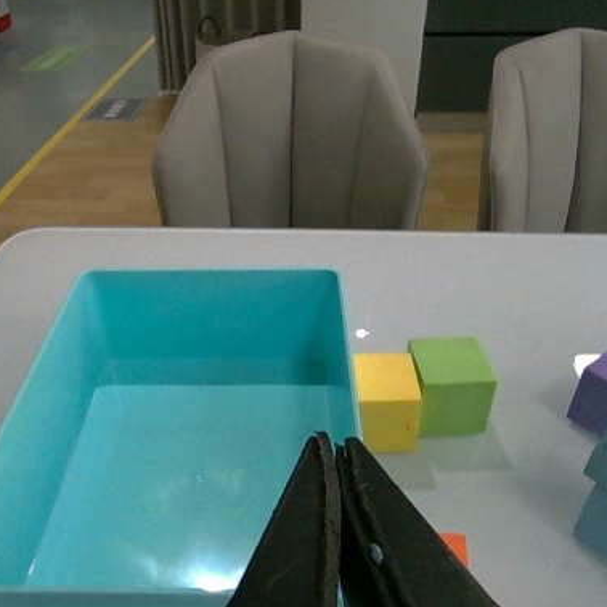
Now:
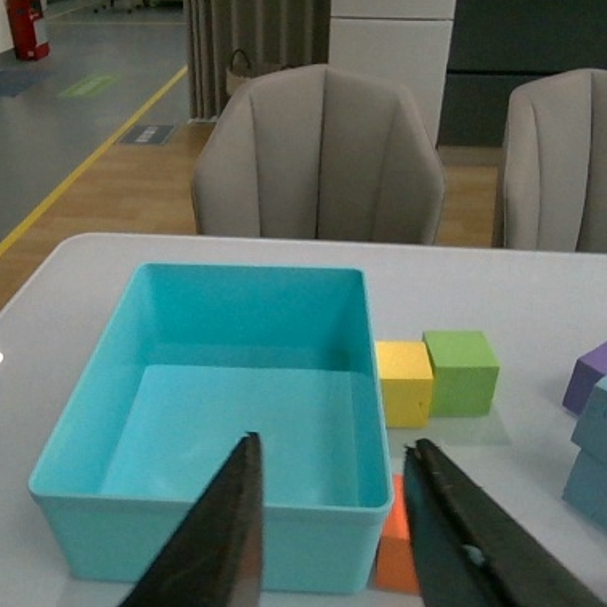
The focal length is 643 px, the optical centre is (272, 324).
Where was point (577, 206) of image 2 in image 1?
[570, 181]
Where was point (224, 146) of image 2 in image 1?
[184, 126]
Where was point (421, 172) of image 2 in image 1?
[401, 149]
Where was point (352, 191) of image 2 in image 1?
[327, 171]
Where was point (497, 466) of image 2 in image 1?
[496, 496]
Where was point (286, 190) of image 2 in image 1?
[255, 172]
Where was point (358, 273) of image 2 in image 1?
[332, 274]
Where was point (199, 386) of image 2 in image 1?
[157, 408]
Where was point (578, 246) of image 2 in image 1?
[569, 220]
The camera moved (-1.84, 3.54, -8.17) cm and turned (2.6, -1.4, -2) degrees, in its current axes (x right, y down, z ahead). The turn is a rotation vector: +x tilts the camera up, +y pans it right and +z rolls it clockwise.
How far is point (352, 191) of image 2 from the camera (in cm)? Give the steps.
Same point in image 1: (327, 171)
Lens distortion: small
With the camera's turn undone = (327, 171) rotated by (-2.6, 1.4, 2) degrees = (347, 203)
Disparity in y = 203 - 191 = 12 px
Pixels from centre = 203 - 324 = -121 px
Depth = (focal length * move down - pixels from centre * move ahead) / disparity = (643 * 3.54 - (-121) * (-8.17)) / 12 = (2276.22 - 988.57) / 12 = 1287.65 / 12 = 107.3 cm
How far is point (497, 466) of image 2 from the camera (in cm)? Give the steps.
Same point in image 1: (496, 496)
Lens distortion: small
With the camera's turn undone = (496, 496) rotated by (-2.6, 1.4, 2) degrees = (510, 538)
Disparity in y = 538 - 466 = 72 px
Pixels from centre = 538 - 324 = 214 px
Depth = (focal length * move down - pixels from centre * move ahead) / disparity = (643 * 3.54 - 214 * (-8.17)) / 72 = (2276.22 - (-1748.38)) / 72 = 4024.6 / 72 = 55.9 cm
